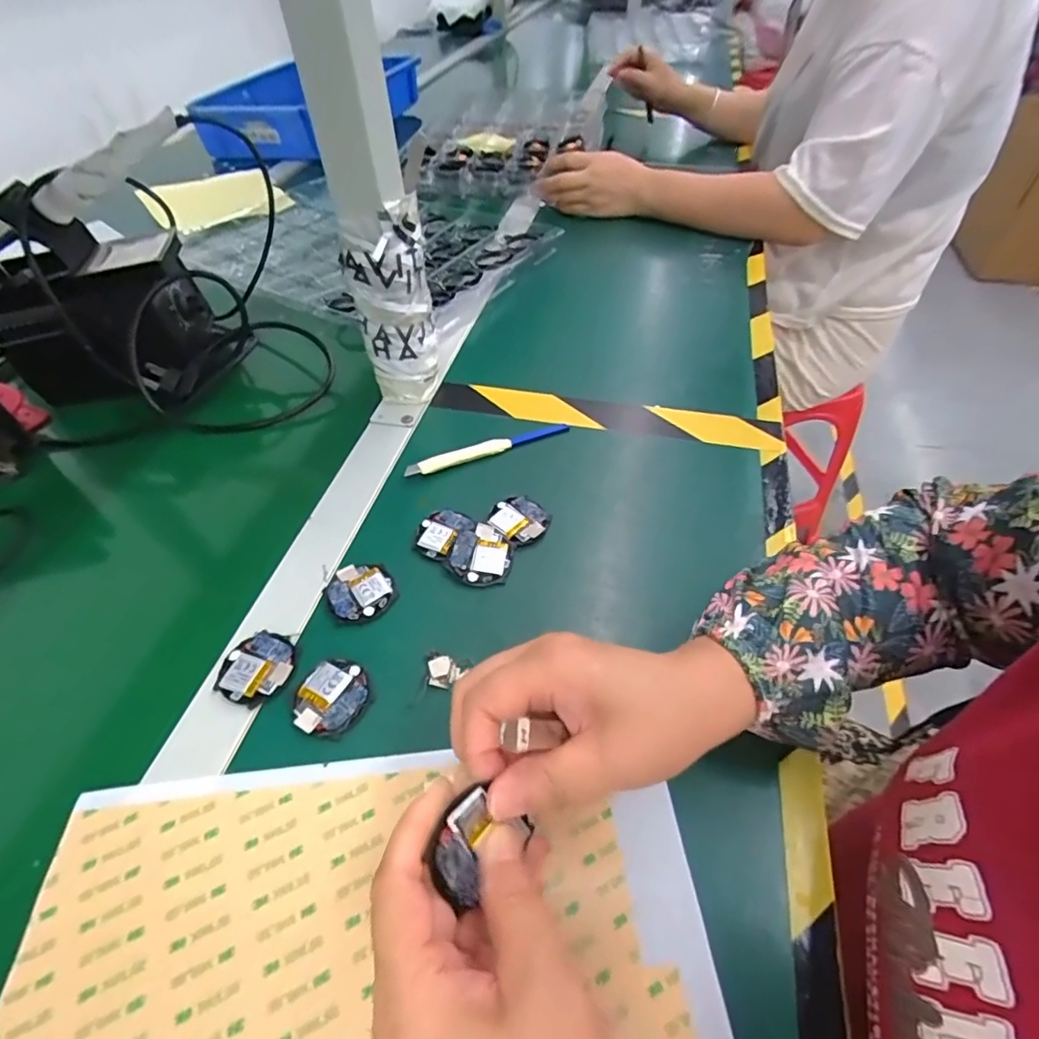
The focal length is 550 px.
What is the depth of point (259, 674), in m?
0.320
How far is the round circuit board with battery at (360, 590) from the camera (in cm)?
35.5
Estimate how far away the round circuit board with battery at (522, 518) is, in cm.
39.4
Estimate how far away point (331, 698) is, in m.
0.307
